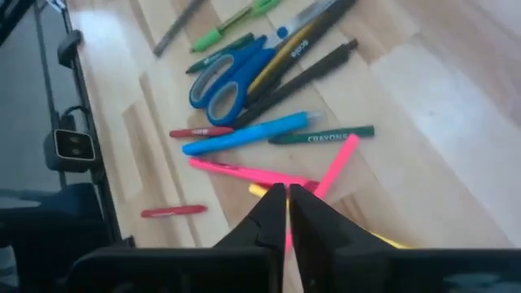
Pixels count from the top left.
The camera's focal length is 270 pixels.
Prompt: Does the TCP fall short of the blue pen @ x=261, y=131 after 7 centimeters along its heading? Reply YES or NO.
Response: YES

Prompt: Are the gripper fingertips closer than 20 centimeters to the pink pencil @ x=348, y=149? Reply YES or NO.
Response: YES

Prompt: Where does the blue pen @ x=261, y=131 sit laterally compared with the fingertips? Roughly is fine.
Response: That's 1 centimeter to the left.

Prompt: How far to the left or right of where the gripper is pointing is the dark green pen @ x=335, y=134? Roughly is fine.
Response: Approximately 5 centimeters to the right.

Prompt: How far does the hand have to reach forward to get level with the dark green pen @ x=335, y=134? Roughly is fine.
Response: 11 centimeters forward.

